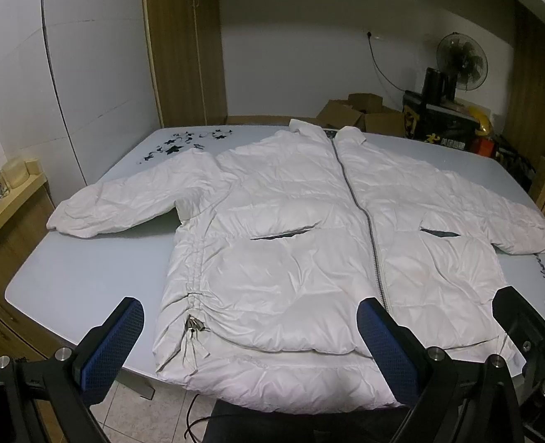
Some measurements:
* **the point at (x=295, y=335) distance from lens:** 22.9 centimetres
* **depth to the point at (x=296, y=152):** 57.9 centimetres
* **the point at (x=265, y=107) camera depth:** 201.5 centimetres
